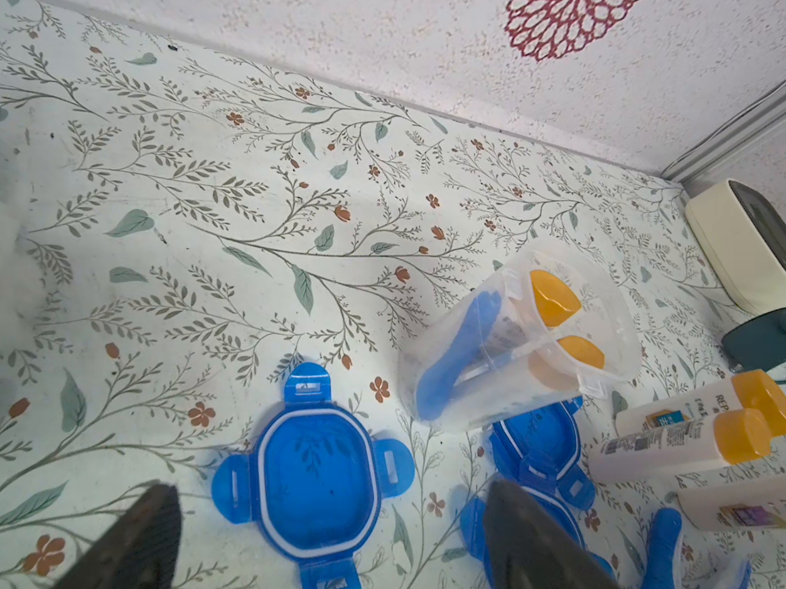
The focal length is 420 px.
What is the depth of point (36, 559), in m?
0.192
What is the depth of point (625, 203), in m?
0.625
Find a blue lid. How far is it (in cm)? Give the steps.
Position in the image: (312, 483)
Opposite edges: (272, 544), (371, 439)
Size in pixels = √((371 − 272)² + (544 − 439)²) = 144 px
Real size ≈ 8.1 cm
Depth = focal length × real size ÷ size in pixels = 420 × 8.1 ÷ 144 = 23.6 cm
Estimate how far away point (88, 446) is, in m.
0.220
